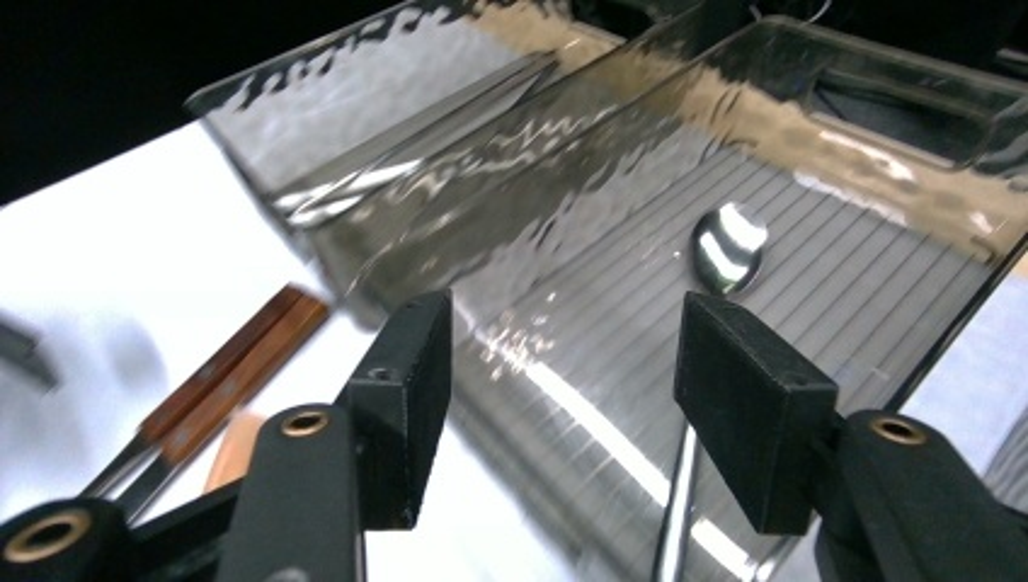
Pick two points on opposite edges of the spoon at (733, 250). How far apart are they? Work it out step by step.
Physical span ≈ 3.2 cm
Edge pixels: (693, 239), (760, 258)
Span in the image = √((760 − 693)² + (258 − 239)²) = 70 px
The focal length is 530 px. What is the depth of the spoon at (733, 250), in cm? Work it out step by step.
Distance from the camera = focal length × physical span / span in the image = 530 × 3.2 / 70 = 24.2 cm
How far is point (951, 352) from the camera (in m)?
0.226
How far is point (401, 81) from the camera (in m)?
0.365
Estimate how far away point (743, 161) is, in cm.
31.8
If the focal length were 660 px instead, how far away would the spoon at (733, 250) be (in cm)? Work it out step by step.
Distance from the camera = focal length × physical span / span in the image = 660 × 3.2 / 70 = 30.2 cm
